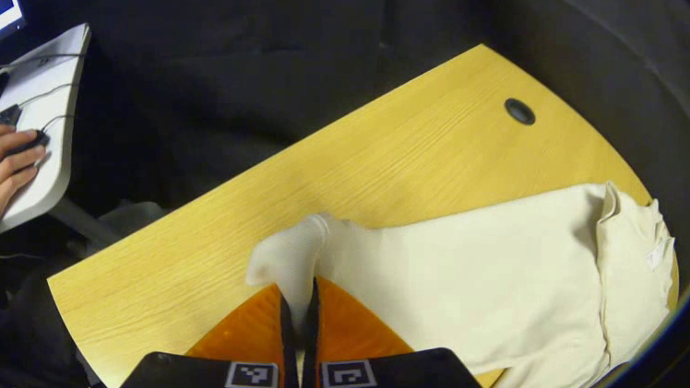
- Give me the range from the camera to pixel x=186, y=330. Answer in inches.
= 7.4
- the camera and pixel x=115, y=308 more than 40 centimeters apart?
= no
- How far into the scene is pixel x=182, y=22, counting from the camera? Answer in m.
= 0.461
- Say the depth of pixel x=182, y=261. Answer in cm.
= 21.6
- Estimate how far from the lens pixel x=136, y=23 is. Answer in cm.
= 42.0
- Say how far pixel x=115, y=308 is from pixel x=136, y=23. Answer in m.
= 0.647
